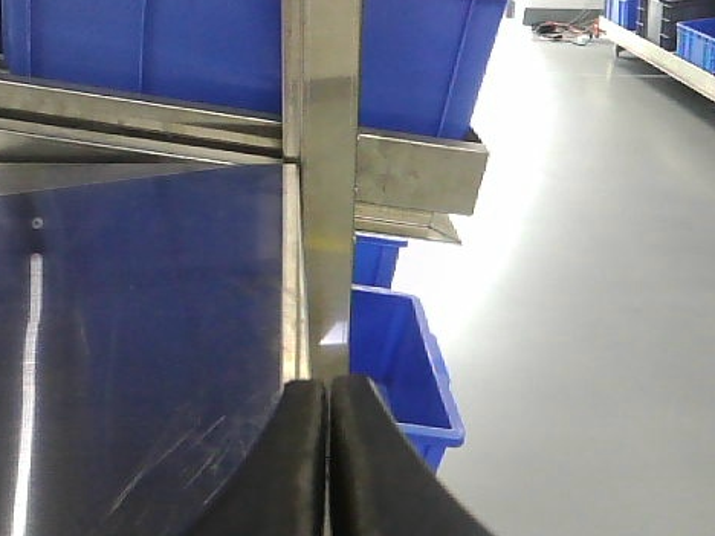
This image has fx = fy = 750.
1. Find which of pixel [585, 310] and pixel [31, 413] lies farther from the camera. Reply in plain English.
Pixel [585, 310] lies farther out.
2. In the actual world, pixel [585, 310] is how far from pixel [196, 483]? I need it in m. Reply in plain English.
Roughly 1.78 meters.
3. Estimate depth: pixel [514, 439]. I need it in m. Reply in plain English.
Roughly 1.53 meters from the viewpoint.
4. Work out whether pixel [541, 368] or pixel [196, 483] is the more distant one. Reply in plain English.
It would be pixel [541, 368].
